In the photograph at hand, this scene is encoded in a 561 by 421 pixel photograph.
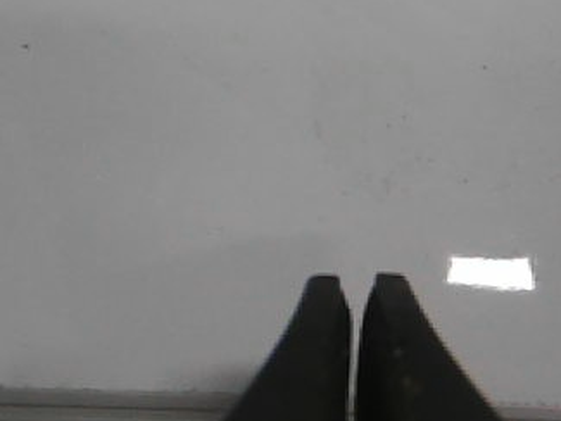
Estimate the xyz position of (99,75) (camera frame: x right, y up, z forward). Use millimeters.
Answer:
(-33, 25, 159)

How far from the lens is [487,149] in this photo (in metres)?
0.156

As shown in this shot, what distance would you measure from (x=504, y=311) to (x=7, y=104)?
0.099m

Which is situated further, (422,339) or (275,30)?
(275,30)

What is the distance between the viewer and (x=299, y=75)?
156mm

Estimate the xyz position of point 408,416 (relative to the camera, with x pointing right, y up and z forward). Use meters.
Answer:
(0.012, -0.019, 0.081)

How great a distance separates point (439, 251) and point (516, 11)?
47mm

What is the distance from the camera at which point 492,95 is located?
0.507ft

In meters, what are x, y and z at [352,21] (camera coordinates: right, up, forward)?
(0.013, 0.035, 0.155)

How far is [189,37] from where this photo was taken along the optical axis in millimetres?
157

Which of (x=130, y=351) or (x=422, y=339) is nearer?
(x=422, y=339)

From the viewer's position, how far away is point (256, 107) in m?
0.158

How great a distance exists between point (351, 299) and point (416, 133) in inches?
2.31

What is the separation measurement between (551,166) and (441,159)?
2.1 centimetres

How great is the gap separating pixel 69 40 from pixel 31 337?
5.4 centimetres

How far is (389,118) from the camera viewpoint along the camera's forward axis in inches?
6.15

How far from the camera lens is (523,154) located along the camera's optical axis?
155 millimetres

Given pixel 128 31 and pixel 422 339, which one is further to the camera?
pixel 128 31

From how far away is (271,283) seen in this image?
6.33 inches

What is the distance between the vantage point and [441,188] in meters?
0.157
